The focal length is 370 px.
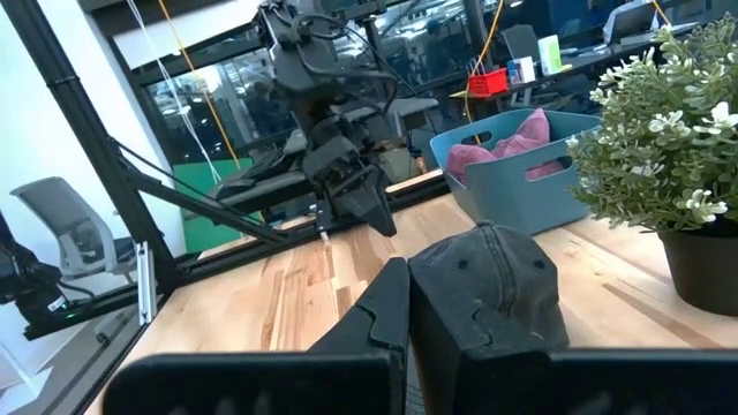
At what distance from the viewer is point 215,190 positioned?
112.1 centimetres

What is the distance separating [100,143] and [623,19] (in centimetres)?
268.9

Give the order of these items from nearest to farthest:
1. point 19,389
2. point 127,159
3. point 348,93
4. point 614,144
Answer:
point 614,144 → point 348,93 → point 127,159 → point 19,389

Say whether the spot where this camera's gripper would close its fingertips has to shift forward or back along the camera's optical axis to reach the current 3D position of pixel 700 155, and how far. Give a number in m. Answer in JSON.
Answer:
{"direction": "forward", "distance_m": 0.118}

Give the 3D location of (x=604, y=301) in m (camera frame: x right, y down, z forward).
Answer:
(0.215, 0.088, 0.347)

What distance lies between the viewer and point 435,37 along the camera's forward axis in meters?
3.246

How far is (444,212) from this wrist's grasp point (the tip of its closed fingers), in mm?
572

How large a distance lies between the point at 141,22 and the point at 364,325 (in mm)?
3816

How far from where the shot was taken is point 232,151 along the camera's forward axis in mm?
3436

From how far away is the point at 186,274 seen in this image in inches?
28.64

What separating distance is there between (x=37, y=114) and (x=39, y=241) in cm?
81.7

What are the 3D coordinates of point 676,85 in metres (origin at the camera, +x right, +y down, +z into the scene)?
(0.200, -0.081, 0.246)

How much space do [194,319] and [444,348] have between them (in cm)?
60.9

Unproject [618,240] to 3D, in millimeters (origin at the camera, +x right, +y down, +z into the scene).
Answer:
(279, 37, 425)

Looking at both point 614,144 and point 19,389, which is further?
point 19,389

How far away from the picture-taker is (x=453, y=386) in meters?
0.064

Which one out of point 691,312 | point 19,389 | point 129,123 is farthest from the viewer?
point 129,123

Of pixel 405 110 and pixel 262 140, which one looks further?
pixel 262 140

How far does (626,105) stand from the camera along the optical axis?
0.274 meters

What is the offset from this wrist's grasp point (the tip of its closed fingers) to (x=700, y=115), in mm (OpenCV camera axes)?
(197, -77, 127)

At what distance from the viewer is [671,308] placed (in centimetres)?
31.5

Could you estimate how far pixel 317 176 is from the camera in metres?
0.402

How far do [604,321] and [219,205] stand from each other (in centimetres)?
66.1

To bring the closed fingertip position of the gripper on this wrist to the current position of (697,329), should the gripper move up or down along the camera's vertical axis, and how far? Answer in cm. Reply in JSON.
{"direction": "down", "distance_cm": 7.6}

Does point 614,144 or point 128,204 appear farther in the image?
point 128,204

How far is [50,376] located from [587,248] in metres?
3.143

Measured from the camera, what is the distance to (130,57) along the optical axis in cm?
309.8
